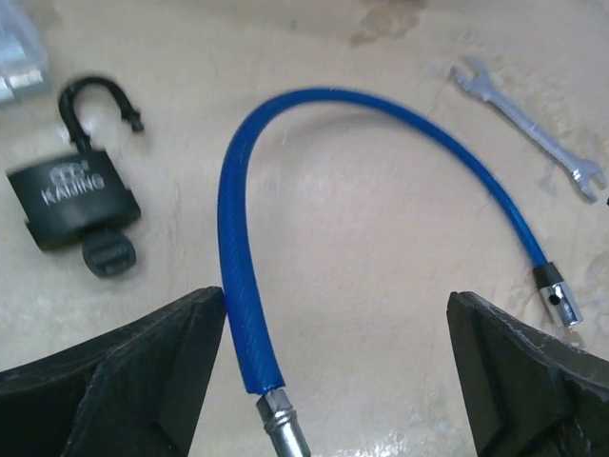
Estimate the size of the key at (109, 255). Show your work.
Real span ≈ 2.8 cm
Endpoints: (102, 231), (115, 276)
Span in the image = √((115 − 102)² + (276 − 231)²) = 47 px
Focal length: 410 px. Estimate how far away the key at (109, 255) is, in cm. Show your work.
Depth = focal length × real span ÷ span in the image = 410 × 2.8 ÷ 47 = 24.4 cm
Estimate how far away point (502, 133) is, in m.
0.428
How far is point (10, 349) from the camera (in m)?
0.232
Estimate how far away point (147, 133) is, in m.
0.287
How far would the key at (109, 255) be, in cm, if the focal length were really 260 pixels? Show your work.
Depth = focal length × real span ÷ span in the image = 260 × 2.8 ÷ 47 = 15.5 cm
